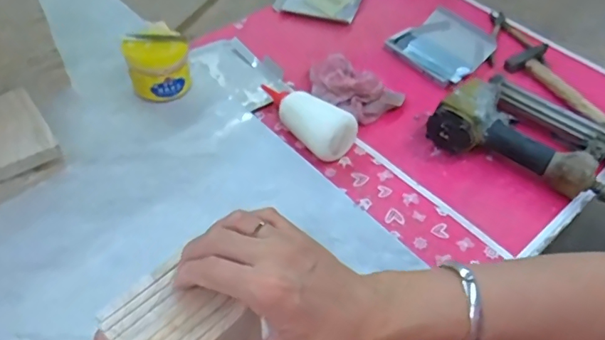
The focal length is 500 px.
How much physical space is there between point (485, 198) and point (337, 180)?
0.183 meters

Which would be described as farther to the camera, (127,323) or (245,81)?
(245,81)

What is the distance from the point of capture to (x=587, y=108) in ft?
2.259

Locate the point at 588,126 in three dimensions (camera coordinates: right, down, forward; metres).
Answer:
(0.373, -0.057, 0.652)

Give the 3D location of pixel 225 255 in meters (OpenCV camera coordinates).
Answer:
(-0.052, 0.058, 0.339)

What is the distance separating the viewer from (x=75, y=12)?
0.741 m

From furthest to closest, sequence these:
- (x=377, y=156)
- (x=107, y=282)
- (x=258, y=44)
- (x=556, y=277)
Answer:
(x=258, y=44)
(x=377, y=156)
(x=107, y=282)
(x=556, y=277)

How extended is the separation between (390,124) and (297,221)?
22.1 centimetres

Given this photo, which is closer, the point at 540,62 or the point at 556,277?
the point at 556,277

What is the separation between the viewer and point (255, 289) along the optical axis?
32.3cm

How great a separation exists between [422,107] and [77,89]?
46.7 cm

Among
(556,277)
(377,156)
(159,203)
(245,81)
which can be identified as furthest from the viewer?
(245,81)

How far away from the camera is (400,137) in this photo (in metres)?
0.669

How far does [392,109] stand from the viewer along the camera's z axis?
2.267 ft

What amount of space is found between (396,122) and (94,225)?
403mm

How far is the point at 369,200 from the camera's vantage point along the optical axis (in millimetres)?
587

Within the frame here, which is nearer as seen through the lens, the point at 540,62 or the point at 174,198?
the point at 174,198

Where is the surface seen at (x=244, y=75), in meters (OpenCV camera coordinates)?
(-0.084, -0.138, 0.726)

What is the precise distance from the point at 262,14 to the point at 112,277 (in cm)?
52.0

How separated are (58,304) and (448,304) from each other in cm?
35.5

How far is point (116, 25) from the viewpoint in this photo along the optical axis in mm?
753

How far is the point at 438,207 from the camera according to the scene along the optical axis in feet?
1.925

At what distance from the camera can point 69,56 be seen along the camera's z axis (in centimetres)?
69.1
